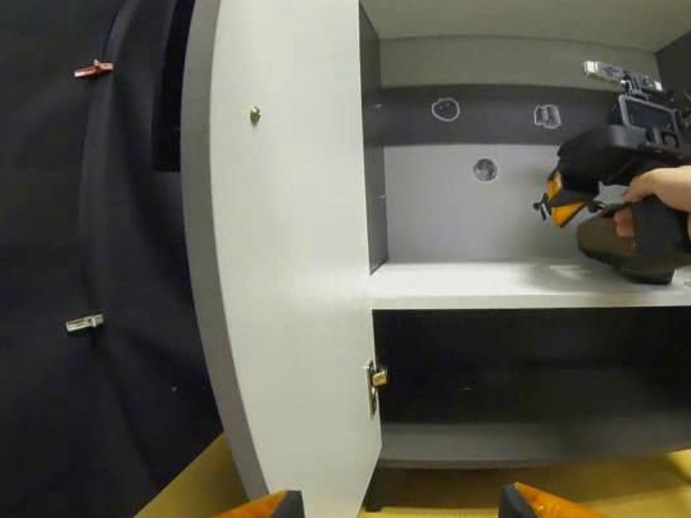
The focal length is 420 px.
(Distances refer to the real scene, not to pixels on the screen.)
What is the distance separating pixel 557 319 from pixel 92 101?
1.190 m

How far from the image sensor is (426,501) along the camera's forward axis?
44.5cm

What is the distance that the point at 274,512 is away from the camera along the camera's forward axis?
0.118m

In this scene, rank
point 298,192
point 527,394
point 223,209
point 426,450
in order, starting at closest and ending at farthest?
point 223,209 → point 298,192 → point 426,450 → point 527,394

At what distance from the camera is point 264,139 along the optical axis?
191mm

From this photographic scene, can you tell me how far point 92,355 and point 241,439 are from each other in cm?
87.8

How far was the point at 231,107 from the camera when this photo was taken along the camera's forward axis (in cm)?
16.0

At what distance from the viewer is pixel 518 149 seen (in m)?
0.586

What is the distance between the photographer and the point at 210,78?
144mm

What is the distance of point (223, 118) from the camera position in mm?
156

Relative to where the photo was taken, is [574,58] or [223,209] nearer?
[223,209]

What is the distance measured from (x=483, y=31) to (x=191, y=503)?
0.970 m

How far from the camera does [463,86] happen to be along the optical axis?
1.945 ft

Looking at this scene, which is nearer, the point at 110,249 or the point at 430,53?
the point at 430,53

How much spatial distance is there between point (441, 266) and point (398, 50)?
1.380 ft

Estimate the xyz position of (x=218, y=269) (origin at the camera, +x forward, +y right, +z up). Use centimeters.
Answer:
(15.5, -5.0, -0.4)

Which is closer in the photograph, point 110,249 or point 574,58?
point 574,58

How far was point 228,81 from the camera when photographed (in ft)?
0.514

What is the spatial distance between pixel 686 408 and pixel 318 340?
1.622 feet

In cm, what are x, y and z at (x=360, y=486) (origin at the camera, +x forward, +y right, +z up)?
(33.1, 0.9, -24.2)

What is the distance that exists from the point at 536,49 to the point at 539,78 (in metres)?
0.068

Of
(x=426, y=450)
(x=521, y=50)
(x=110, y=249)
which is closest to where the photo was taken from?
(x=426, y=450)

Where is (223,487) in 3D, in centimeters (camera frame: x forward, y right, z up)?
(53.6, -20.7, -40.1)
